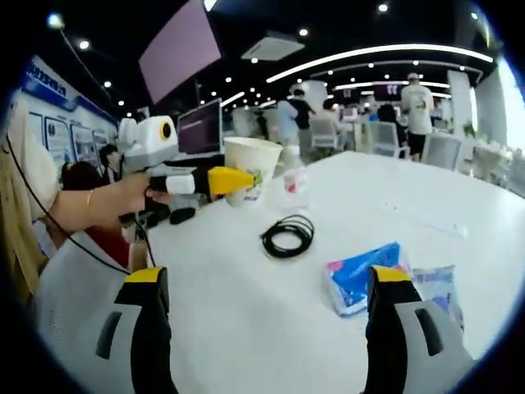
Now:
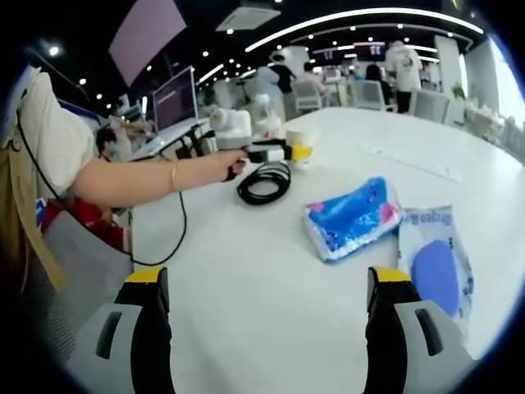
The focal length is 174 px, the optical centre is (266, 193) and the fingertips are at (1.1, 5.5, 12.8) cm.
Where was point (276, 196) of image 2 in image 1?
[298, 251]
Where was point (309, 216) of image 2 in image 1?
[331, 277]
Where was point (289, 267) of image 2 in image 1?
[309, 319]
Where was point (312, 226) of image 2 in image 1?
[333, 284]
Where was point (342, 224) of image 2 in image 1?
[358, 284]
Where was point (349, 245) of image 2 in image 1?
[362, 302]
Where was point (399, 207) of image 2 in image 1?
[408, 268]
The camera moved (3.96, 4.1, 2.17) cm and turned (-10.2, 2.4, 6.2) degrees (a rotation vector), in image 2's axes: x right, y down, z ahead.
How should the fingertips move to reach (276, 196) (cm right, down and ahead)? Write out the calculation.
In image 1: (298, 251)
Lens distortion: too large to triangulate
Estimated depth ≈ 30.9 cm
Right of the camera = (x - centre x) × depth / focal length = (276 - 266) × 30.9 / 174 = 1.8 cm
Down from the camera = (y - centre y) × depth / focal length = (196 - 193) × 30.9 / 174 = 0.5 cm
From the fingertips = (right, down, depth) - fingertips = (1.8, 0.5, 30.9) - (1.1, 5.5, 12.8) = (0.7, -5.0, 18.1) cm
Would closing now pinch that exact spot? no
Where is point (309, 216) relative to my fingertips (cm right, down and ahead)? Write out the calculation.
In image 1: (331, 277)
Lens distortion: too large to triangulate
Estimated depth ≈ 20.9 cm
Right of the camera ≈ 5.4 cm
Down from the camera ≈ 2.8 cm
From the fingertips = (right, down, depth) - fingertips = (5.4, 2.8, 20.9) - (1.1, 5.5, 12.8) = (4.3, -2.7, 8.1) cm
Would closing now pinch that exact spot? no
